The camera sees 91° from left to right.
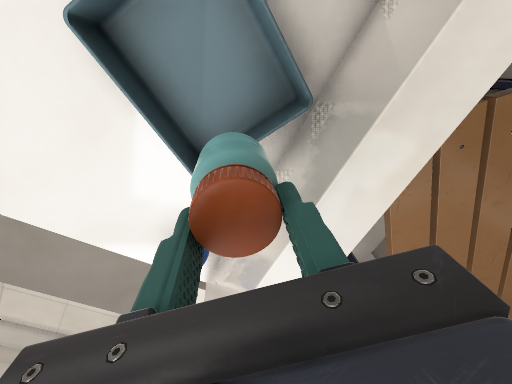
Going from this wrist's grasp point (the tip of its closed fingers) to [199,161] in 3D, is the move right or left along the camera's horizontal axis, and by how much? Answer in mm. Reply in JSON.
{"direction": "left", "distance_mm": 23}

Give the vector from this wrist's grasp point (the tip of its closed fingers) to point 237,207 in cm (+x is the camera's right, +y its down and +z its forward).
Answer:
(0.1, -0.3, -3.7)

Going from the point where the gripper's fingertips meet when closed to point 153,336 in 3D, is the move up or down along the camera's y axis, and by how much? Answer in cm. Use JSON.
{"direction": "down", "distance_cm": 2.4}

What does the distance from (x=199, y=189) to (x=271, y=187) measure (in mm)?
33

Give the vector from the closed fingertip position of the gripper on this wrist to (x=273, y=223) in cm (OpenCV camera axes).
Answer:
(1.8, 0.5, -3.2)

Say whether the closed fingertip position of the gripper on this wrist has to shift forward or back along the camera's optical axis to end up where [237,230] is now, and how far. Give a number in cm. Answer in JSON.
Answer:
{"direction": "back", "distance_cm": 3.2}

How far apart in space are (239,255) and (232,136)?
0.254ft

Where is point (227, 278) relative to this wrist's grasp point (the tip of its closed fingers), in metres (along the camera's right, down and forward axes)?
(-0.028, 0.104, 0.180)

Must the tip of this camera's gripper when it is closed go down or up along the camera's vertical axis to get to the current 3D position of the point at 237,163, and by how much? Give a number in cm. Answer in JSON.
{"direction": "up", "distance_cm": 2.5}

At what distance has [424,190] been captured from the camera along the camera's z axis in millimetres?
377

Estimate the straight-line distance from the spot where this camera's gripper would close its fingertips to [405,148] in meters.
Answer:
0.14

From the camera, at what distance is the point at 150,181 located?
0.34 meters

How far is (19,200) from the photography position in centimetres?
33.2

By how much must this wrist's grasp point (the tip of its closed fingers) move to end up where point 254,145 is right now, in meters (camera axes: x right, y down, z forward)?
(0.009, -0.039, 0.005)

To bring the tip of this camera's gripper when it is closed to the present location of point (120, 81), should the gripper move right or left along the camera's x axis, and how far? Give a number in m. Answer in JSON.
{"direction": "left", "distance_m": 0.115}

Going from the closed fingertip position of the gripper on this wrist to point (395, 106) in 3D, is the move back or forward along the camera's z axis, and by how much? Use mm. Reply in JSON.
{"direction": "forward", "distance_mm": 27}

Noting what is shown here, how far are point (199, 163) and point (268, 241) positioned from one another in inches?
2.25

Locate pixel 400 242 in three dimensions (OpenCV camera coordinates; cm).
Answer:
(23.9, 8.4, 41.8)

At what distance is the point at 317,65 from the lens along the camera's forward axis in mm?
291

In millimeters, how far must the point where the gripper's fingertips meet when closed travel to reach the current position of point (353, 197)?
107
